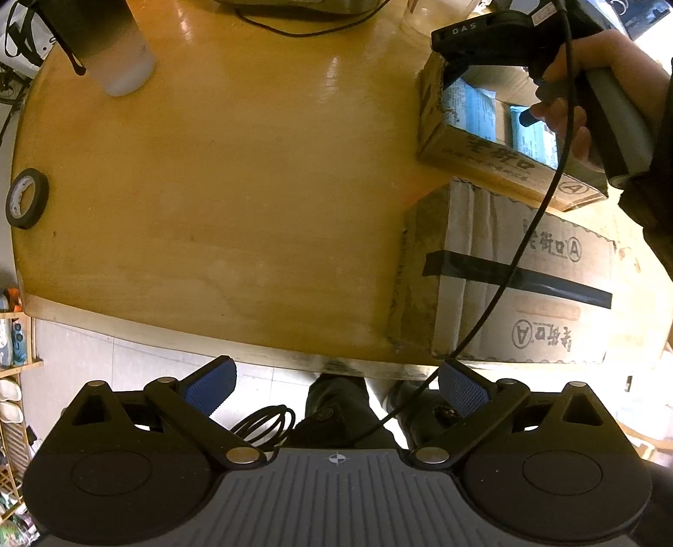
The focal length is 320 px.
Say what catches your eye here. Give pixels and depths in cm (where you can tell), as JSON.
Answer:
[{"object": "frosted cup", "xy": [119, 52]}, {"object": "sealed carton", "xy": [512, 276], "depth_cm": 20.7}]

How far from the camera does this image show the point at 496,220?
20.8cm

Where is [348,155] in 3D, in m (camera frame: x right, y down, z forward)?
(0.011, -0.108, 0.279)

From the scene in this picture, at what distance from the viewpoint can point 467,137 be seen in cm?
22.4

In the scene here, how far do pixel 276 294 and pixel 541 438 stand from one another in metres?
0.229

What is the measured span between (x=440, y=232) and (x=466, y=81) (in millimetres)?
215

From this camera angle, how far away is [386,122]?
0.287 meters

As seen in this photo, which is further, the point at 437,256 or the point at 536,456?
the point at 437,256

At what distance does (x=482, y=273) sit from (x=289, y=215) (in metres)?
0.162

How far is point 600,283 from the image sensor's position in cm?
22.3

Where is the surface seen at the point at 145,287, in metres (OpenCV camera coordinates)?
(-0.170, 0.010, 0.248)

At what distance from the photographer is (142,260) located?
9.82 inches

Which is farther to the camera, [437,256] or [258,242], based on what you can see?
[258,242]

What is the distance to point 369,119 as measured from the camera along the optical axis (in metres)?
0.285

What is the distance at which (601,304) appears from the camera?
22.3 centimetres

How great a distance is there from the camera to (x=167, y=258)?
0.253m

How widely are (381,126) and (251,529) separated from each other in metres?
0.314
